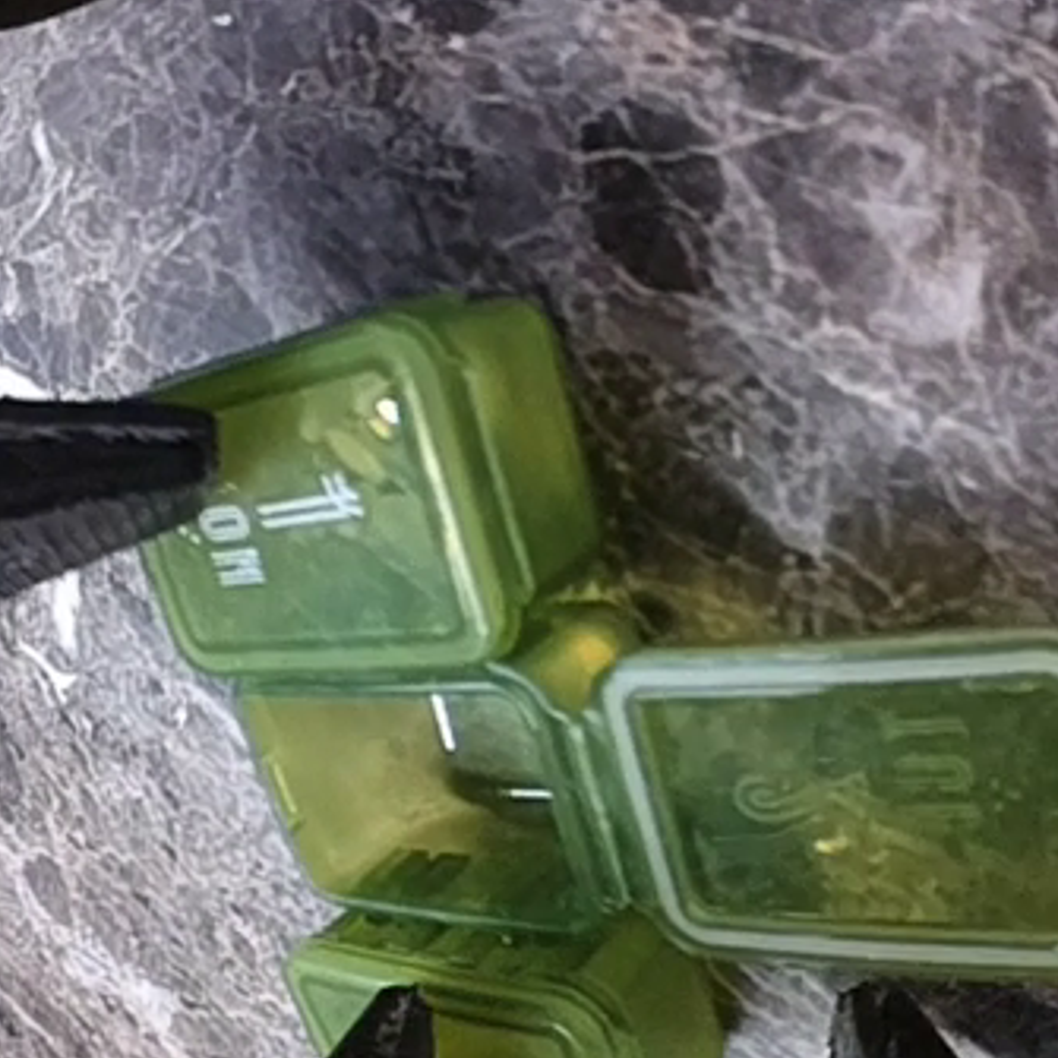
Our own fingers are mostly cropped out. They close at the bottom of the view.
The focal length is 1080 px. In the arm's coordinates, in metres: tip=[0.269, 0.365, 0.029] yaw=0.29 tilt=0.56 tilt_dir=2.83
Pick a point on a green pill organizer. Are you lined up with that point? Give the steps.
Green pill organizer: pixel (579, 1043)
Spot straight below the gripper: (640, 1034)
Gap right in the picture: about -0.002 m
Gap up in the picture: about 0.005 m
Picture right, in the arm's axes = (cos(yaw), sin(yaw)) = (cos(0.29), sin(0.29)) = (0.958, 0.286)
Picture up, in the arm's axes = (-sin(yaw), cos(yaw)) = (-0.286, 0.958)
Move = gap right * picture right + gap up * picture up = -0.002 * (0.958, 0.286) + 0.005 * (-0.286, 0.958) = (-0.003, 0.004) m
Goal = tip + move = (0.269, 0.365) + (-0.003, 0.004) = (0.266, 0.369) m
Distance to move = sqrt((-0.003)^2 + 0.004^2) = 0.005 m
Lined up (within 0.02 m)? 0.005 < 0.02, so yes
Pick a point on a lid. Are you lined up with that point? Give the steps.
Lid: pixel (907, 800)
Spot straight below the gripper: (640, 1034)
Gap right in the picture: about 0.024 m
Gap up in the picture: about 0.031 m
Picture right, in the arm's axes = (cos(yaw), sin(yaw)) = (cos(0.29), sin(0.29)) = (0.958, 0.286)
Picture up, in the arm's axes = (-sin(yaw), cos(yaw)) = (-0.286, 0.958)
Move = gap right * picture right + gap up * picture up = 0.024 * (0.958, 0.286) + 0.031 * (-0.286, 0.958) = (0.014, 0.037) m
Goal = tip + move = (0.269, 0.365) + (0.014, 0.037) = (0.283, 0.402) m
Distance to move = sqrt(0.014^2 + 0.037^2) = 0.040 m
Lined up (within 0.02 m)? 0.040 >= 0.02, so no
